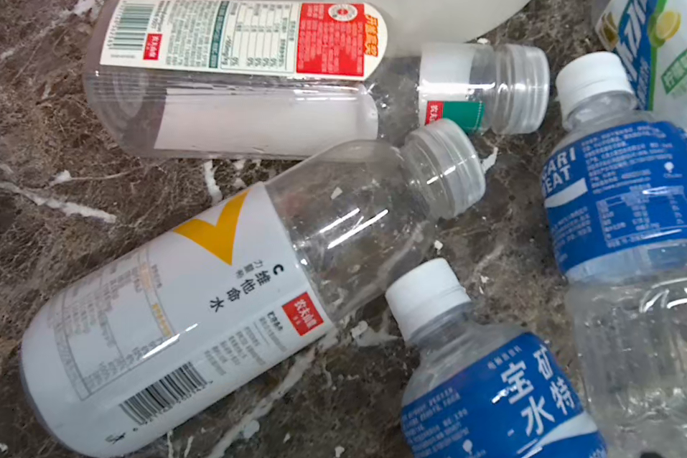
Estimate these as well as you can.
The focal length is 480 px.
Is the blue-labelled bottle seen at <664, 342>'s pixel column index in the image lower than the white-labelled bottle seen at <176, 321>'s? No.
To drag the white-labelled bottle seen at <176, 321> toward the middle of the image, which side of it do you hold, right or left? Right.
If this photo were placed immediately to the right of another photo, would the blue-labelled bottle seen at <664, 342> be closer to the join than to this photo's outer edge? No.
